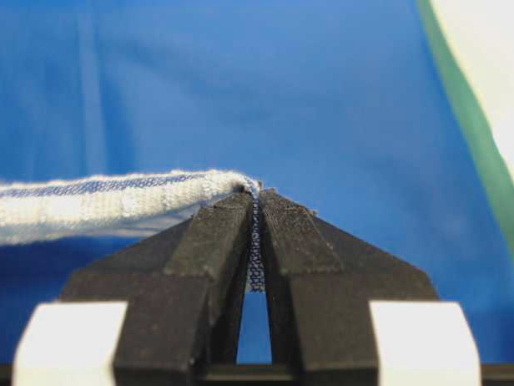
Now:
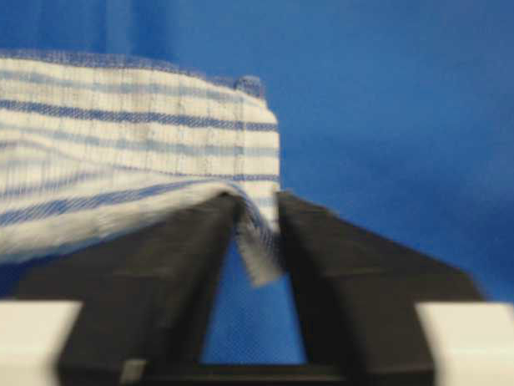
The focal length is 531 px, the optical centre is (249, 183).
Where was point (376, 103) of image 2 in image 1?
hidden
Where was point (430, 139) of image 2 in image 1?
hidden
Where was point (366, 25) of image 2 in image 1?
[299, 147]
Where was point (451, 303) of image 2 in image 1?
on the gripper
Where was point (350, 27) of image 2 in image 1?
[285, 151]
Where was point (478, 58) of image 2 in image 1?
[394, 165]
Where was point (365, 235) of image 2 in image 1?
on the gripper
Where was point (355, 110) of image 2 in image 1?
hidden
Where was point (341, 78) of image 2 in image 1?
hidden
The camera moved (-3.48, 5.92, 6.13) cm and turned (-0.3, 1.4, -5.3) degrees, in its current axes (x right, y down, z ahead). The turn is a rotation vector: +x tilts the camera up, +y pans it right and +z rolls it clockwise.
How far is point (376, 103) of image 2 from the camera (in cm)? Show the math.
Match in image 1: hidden, so can't triangulate
Depth by eye ≈ 25.1 cm
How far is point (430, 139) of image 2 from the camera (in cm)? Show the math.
Match in image 1: hidden, so can't triangulate
Depth by eye ≈ 24.7 cm
